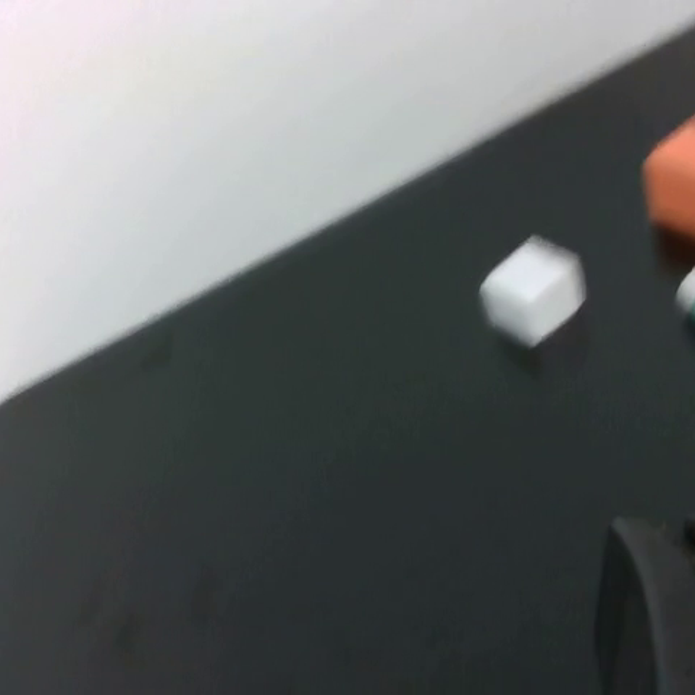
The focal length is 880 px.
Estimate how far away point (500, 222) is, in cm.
54.7
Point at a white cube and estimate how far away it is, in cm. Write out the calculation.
Location: (533, 290)
Endpoints: (505, 260), (566, 321)
Span in the image = sqrt((566 - 505)**2 + (321 - 260)**2) = 86 px
Real span ~ 4.5 cm
Depth = focal length * real span / span in the image = 880 * 4.5 / 86 = 46.0 cm
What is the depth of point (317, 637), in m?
0.372
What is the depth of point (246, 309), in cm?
58.0
